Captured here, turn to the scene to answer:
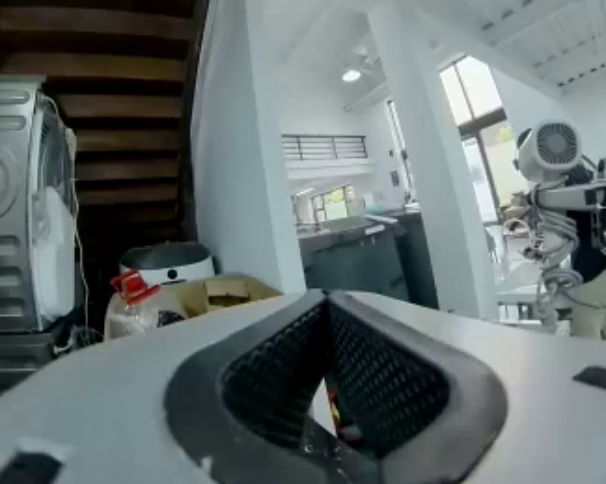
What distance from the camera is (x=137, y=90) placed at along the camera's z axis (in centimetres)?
152.8

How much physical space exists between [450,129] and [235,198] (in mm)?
1178

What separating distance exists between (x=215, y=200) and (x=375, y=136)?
128.18 inches

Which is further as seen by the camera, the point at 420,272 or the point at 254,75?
the point at 420,272

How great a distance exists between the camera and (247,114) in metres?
1.117

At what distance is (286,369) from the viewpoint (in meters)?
0.096

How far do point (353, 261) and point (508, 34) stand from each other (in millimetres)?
2718

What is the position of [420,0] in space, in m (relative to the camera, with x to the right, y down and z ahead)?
(0.875, -1.721, 1.446)

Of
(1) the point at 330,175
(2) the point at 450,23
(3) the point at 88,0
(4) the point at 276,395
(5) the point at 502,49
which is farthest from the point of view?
(1) the point at 330,175

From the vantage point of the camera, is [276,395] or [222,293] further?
[222,293]

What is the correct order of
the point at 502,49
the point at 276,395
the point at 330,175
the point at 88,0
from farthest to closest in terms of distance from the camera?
the point at 330,175
the point at 502,49
the point at 88,0
the point at 276,395

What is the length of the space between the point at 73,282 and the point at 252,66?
3.735 feet

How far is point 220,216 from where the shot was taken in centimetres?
176.6

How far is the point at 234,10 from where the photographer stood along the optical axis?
1143 mm

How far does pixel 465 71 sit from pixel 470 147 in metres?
1.518

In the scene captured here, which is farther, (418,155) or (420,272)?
(420,272)

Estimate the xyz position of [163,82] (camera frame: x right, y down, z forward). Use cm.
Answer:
(-91.6, -94.8, 149.0)

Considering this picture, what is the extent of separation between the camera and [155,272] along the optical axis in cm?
146.7

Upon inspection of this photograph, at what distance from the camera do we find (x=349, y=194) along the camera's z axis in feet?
13.784

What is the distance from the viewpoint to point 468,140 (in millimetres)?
4553

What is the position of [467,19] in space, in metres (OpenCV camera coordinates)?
(1.525, -1.938, 1.766)

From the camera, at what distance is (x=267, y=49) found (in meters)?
1.048

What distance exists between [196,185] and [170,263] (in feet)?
4.002
